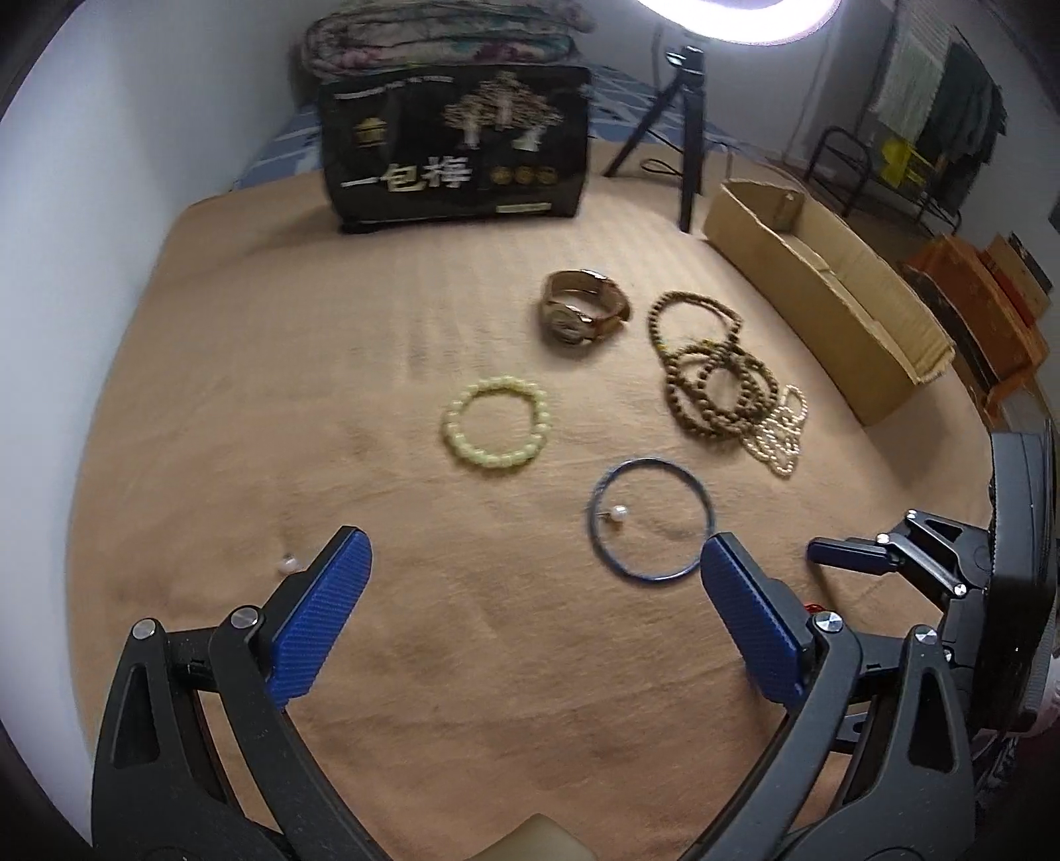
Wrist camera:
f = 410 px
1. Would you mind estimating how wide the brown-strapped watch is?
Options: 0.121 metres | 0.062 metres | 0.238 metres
0.062 metres
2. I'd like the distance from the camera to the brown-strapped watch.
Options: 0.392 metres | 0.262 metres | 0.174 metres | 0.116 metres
0.262 metres
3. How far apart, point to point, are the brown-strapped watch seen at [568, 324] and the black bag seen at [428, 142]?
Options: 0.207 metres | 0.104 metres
0.207 metres
